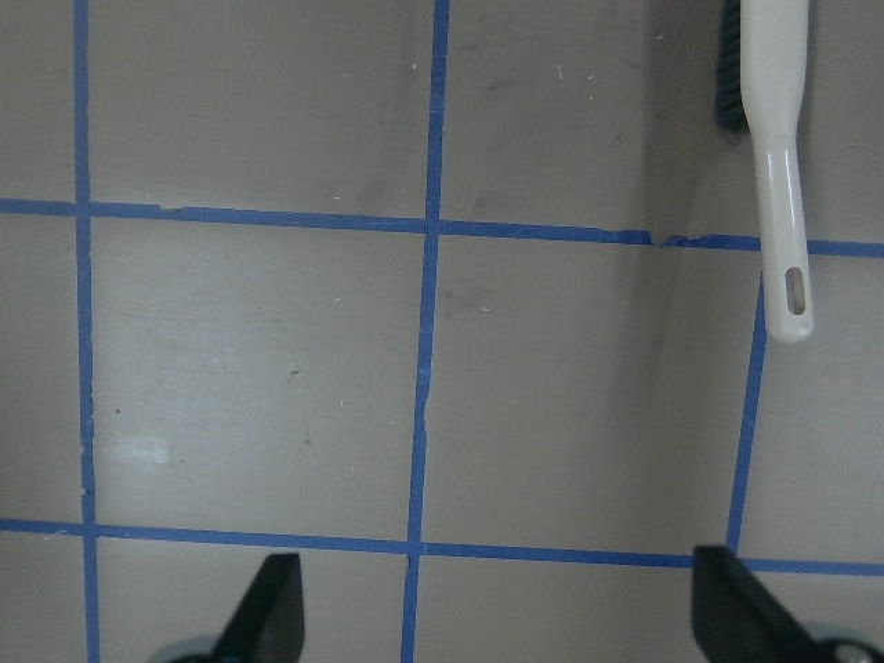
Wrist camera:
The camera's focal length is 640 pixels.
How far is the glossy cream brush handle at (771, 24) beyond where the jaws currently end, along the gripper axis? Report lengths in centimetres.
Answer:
23.7 centimeters
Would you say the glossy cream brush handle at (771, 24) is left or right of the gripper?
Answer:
Right
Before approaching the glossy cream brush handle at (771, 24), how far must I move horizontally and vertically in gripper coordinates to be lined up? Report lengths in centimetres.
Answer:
17.6 centimeters right; 21.5 centimeters up
